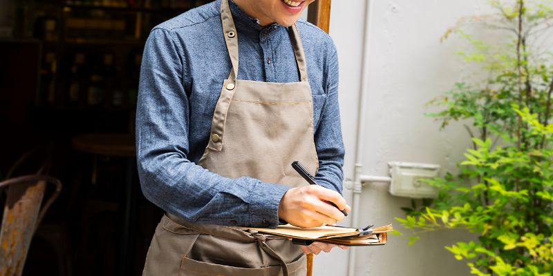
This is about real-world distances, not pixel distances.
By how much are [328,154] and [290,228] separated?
0.32 metres

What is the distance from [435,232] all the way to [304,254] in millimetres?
1327

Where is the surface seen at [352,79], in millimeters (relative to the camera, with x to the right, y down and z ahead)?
(314, -245, 2797)

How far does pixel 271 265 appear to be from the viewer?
63.7 inches

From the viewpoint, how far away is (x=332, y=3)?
2.74 meters

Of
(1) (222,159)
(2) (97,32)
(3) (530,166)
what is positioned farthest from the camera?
(2) (97,32)

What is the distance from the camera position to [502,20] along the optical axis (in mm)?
2861

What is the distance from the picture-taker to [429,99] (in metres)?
2.88

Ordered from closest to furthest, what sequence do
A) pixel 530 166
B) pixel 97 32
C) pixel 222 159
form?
pixel 222 159 → pixel 530 166 → pixel 97 32

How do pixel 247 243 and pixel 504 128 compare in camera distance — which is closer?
pixel 247 243

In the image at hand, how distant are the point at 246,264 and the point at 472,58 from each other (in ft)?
5.09

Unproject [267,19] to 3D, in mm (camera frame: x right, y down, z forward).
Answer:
(-21, -286, 1624)

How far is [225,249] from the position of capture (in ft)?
5.13

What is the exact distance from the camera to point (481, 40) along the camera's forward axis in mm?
2885

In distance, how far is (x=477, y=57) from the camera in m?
2.70

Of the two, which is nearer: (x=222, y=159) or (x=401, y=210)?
(x=222, y=159)

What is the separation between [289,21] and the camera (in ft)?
5.06

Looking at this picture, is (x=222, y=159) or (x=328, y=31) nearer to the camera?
(x=222, y=159)

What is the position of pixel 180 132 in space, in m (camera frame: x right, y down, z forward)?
(-0.21, -0.01, 1.51)

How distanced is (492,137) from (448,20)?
0.54 metres

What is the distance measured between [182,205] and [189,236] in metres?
0.13

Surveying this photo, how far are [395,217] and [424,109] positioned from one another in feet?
1.57

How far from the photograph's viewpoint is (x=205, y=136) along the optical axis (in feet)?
5.15
